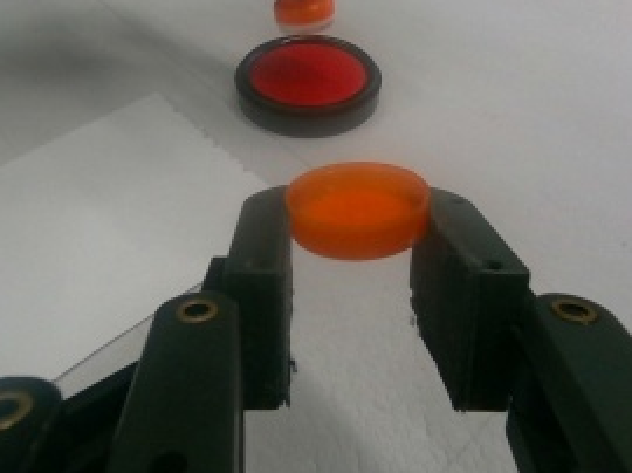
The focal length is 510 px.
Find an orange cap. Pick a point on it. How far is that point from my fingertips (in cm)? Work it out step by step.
Where the fingertips would meet: pixel (347, 239), depth ≈ 11.2 cm
Orange cap: pixel (303, 12), depth ≈ 21.4 cm
Forward = object depth - fingertip depth = 21.4 - 11.2 = 10.2 cm
Right of the fingertips ≈ -1.1 cm
Down from the fingertips ≈ -8.8 cm
Straight-line distance = √(forward² + right² + down²) = √(10.2² + (-1.1)² + (-8.8)²) = 13.5 cm
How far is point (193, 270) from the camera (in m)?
0.176
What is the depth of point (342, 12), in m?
0.308
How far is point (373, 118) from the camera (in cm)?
23.7
